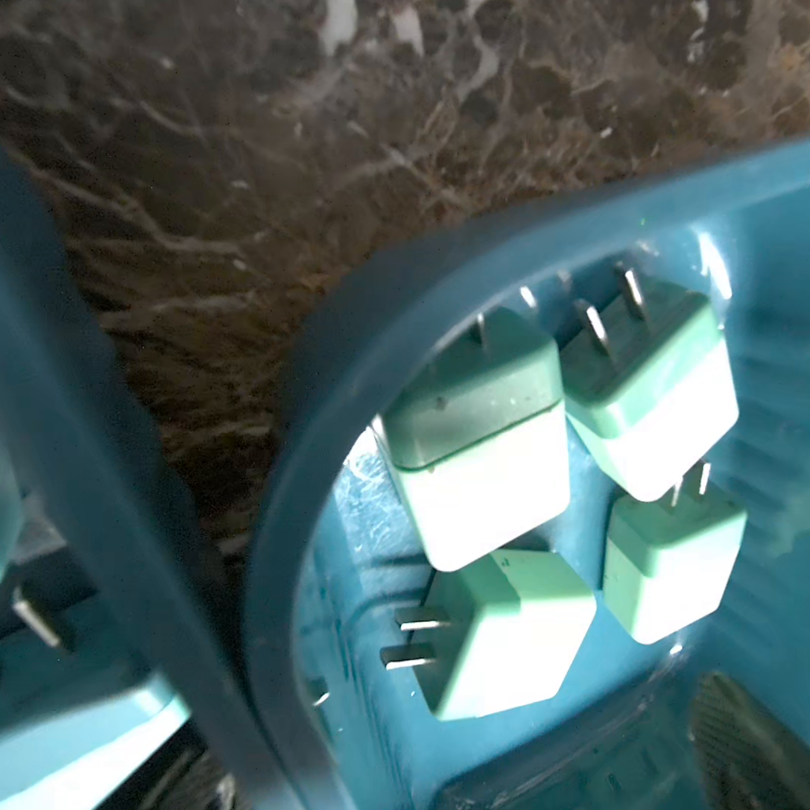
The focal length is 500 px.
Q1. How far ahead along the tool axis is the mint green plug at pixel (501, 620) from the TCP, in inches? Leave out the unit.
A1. 1.3

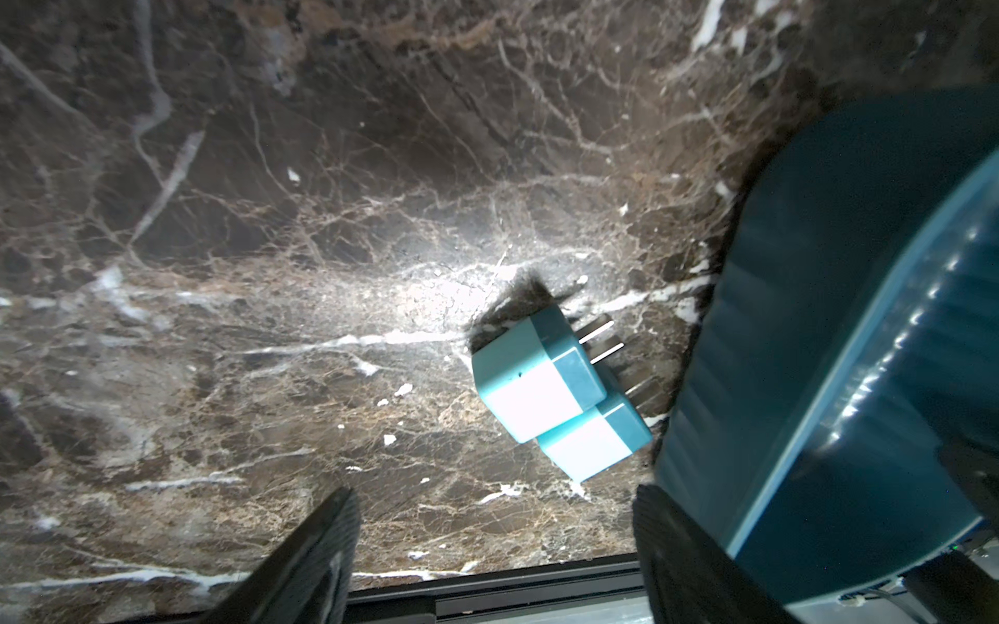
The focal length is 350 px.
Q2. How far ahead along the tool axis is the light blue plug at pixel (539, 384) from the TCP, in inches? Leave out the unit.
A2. 1.8

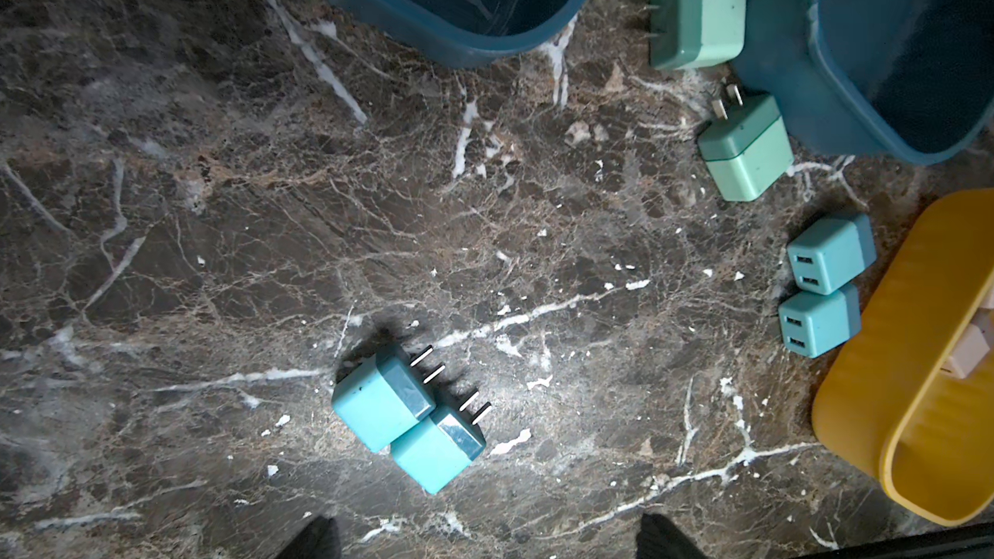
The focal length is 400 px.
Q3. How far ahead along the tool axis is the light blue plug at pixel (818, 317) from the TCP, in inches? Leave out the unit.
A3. 7.5

